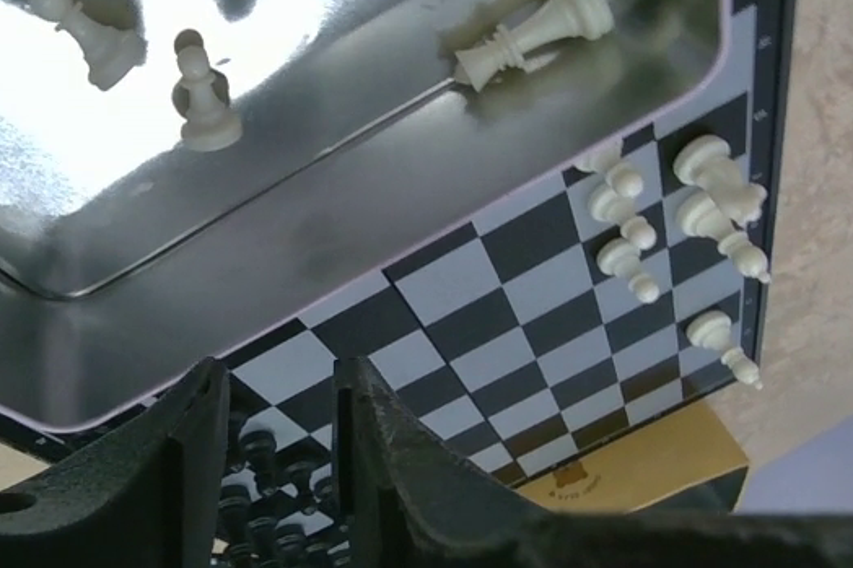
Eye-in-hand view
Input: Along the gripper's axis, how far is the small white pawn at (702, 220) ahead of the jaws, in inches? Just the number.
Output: 3.6
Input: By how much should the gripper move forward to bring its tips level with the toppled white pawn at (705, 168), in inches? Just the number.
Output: 3.5
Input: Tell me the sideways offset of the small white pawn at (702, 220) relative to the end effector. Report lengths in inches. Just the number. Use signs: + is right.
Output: 5.5
